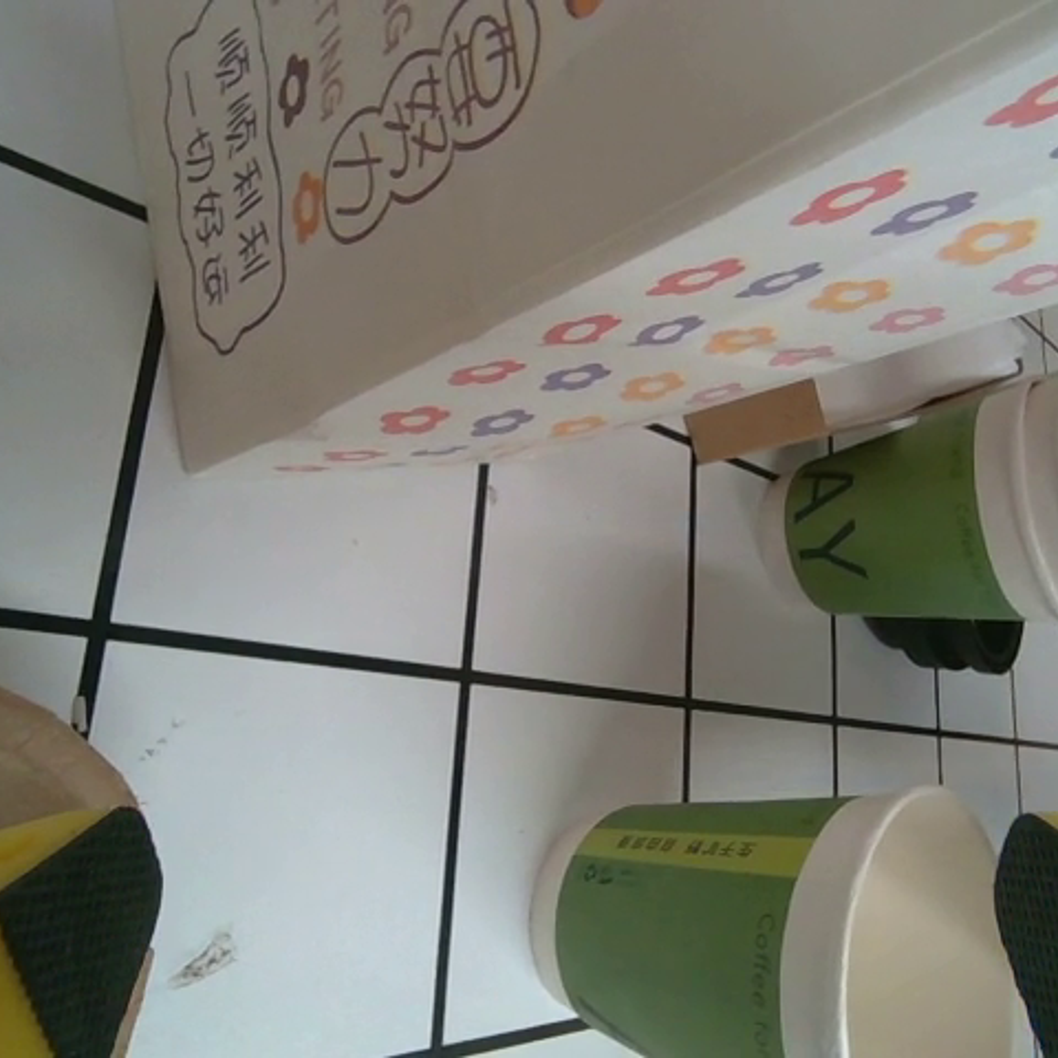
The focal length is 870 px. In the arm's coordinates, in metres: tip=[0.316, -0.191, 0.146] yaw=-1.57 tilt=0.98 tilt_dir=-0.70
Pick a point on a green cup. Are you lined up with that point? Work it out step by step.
Green cup: pixel (873, 523)
Spot straight below the gripper: (139, 790)
Offset right in the picture ≈ 0.227 m
Offset up in the picture ≈ 0.088 m
Picture right, in the arm's axes = (cos(yaw), sin(yaw)) = (cos(-1.57), sin(-1.57)) = (0.001, -1.000)
Picture up, in the arm's axes = (-sin(yaw), cos(yaw)) = (1.000, 0.001)
Move = offset right × picture right + offset up × picture up = 0.227 × (0.001, -1.000) + 0.088 × (1.000, 0.001) = (0.088, -0.227) m
Goal = tip + move = (0.316, -0.191) + (0.088, -0.227) = (0.404, -0.418) m
Distance to move = √(0.088² + (-0.227)²) = 0.243 m
Lined up (within 0.02 m)? 0.243 ≥ 0.02, so no
